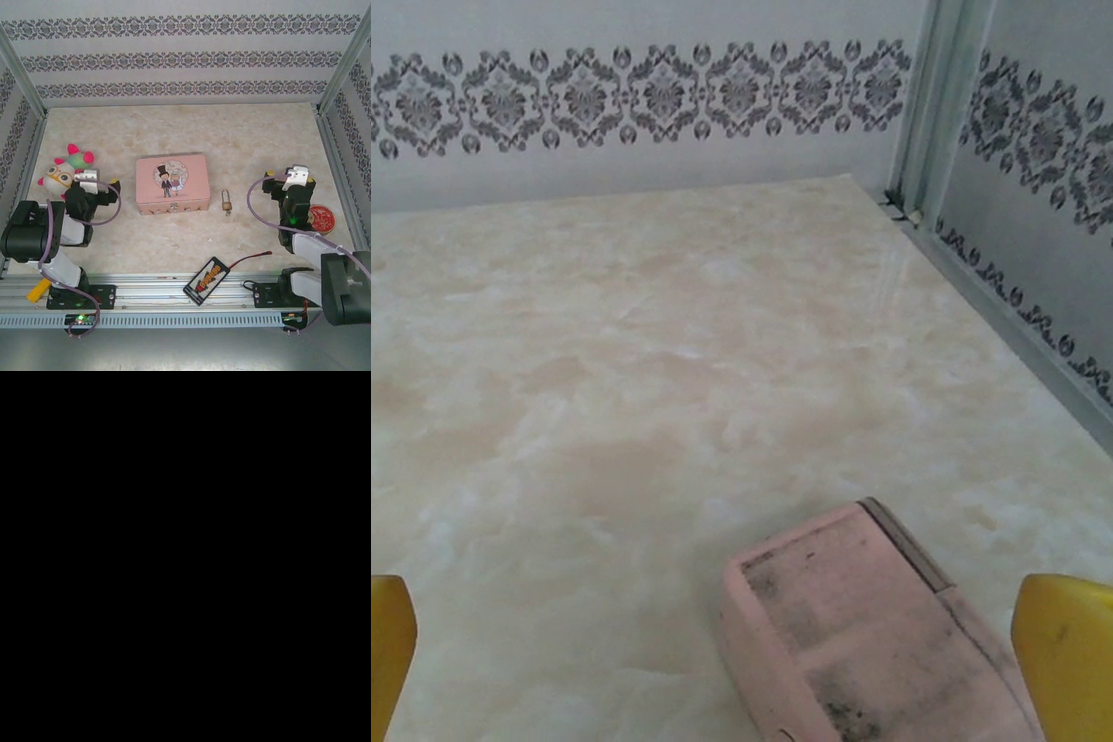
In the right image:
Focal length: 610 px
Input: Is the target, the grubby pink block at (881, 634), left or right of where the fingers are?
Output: Right
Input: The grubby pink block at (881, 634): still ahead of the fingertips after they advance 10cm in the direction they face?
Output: No
